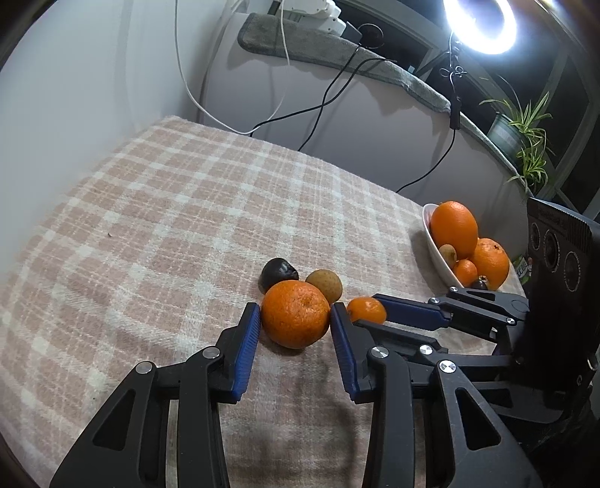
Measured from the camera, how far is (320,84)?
353mm

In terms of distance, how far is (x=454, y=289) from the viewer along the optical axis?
0.145 metres

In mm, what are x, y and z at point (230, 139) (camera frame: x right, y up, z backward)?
(-85, 143, -268)

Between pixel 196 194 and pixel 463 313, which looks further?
pixel 196 194

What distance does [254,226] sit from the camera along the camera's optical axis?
0.620 feet

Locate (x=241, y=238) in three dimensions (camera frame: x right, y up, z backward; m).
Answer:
(-0.042, 0.008, -0.176)

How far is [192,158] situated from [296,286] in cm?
18.9

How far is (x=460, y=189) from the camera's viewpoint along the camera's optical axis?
481mm

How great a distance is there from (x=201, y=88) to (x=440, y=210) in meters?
0.478

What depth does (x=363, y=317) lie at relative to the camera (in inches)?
5.27

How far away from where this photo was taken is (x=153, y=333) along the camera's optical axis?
10.6 centimetres

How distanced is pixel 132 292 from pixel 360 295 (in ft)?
0.553

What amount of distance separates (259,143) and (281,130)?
0.182 meters

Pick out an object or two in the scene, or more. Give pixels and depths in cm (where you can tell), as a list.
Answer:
- brown round fruit [325, 283]: 15.3 cm
- potted plant [521, 131]
- ring light [479, 22]
- grey towel [337, 49]
- white bowl [437, 247]
- dark plum-like fruit [278, 273]: 14.9 cm

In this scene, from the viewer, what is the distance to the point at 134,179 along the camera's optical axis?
0.171 metres

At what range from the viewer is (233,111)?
0.400m

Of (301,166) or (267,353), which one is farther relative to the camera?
(301,166)
